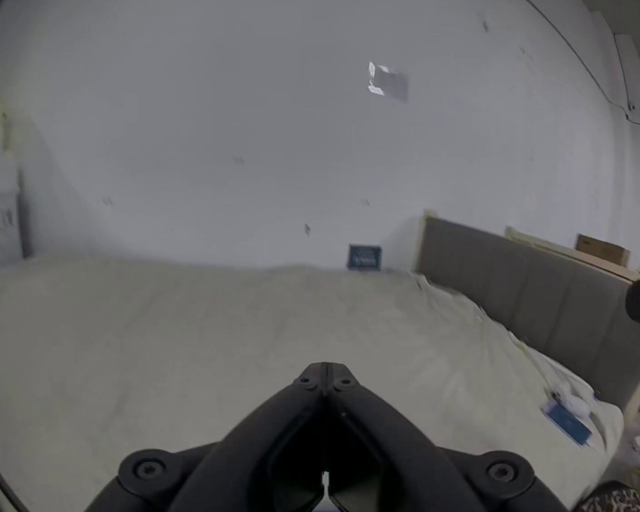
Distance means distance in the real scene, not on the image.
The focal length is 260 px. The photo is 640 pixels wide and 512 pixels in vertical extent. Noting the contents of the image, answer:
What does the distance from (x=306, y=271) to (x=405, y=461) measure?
3.552 feet

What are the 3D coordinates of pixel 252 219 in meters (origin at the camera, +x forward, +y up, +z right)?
(1.121, 0.162, -0.303)

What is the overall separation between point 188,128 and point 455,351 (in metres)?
1.286

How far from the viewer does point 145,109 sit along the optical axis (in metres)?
0.853

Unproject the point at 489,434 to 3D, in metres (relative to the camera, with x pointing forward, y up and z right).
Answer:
(0.337, -0.343, 0.318)

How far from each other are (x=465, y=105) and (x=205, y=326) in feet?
5.540

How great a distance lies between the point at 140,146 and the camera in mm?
898

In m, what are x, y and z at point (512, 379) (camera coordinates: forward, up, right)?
(0.466, -0.308, 0.472)

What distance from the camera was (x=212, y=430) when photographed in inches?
13.00

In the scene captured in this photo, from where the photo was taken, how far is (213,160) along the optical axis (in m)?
1.007

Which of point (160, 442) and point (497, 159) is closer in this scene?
point (160, 442)

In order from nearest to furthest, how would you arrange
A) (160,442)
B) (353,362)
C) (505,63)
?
(160,442) < (353,362) < (505,63)

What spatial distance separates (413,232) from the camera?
1335 millimetres

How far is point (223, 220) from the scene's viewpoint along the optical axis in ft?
3.570

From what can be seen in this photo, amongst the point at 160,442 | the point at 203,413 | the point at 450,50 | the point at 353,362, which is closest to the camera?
the point at 160,442

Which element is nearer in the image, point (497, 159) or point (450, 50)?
point (450, 50)

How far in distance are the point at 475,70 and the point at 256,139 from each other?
1.420 meters

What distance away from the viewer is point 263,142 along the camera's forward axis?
1.036 m

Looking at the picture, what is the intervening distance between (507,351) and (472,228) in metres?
0.523

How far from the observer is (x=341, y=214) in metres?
1.211

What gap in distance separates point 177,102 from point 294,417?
1.255 metres

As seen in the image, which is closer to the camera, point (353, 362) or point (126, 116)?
point (353, 362)

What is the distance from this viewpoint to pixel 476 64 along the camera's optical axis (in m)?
1.124
